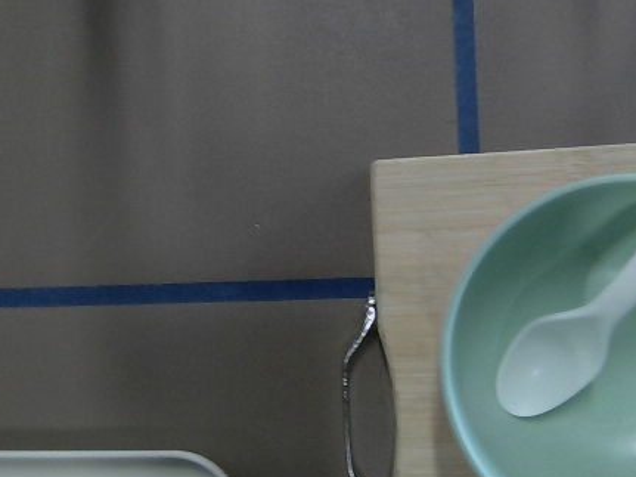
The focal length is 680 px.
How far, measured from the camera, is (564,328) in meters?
0.267

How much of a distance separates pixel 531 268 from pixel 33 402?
252mm

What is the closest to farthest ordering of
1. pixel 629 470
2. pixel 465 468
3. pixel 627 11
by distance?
1. pixel 629 470
2. pixel 465 468
3. pixel 627 11

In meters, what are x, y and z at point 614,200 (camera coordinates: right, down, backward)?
(0.110, -0.014, -0.255)

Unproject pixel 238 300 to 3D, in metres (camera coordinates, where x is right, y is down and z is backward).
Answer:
(-0.040, 0.031, -0.339)

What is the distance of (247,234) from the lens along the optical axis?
0.341 m

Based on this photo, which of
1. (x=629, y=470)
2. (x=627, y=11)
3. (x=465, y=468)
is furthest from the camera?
(x=627, y=11)

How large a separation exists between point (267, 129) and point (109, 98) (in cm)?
8.5

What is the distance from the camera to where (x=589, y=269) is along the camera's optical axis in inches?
11.22

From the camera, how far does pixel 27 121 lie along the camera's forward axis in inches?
13.98

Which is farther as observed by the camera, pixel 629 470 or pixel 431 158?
pixel 431 158

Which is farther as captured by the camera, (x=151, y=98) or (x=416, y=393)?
(x=151, y=98)

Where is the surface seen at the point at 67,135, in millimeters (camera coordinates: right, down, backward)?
(-130, -54, -353)

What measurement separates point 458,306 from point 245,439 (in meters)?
0.142

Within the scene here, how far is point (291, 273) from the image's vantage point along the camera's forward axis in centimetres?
33.8

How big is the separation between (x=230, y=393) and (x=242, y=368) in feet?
0.045

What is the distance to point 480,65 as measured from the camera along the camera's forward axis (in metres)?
0.337

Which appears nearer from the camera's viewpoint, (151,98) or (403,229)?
(403,229)

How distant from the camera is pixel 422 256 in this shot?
31.4 cm

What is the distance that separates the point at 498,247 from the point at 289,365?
129mm

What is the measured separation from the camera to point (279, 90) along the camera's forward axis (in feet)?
1.131

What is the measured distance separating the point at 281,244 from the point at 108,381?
11.2cm

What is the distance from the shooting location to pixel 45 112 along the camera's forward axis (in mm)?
355
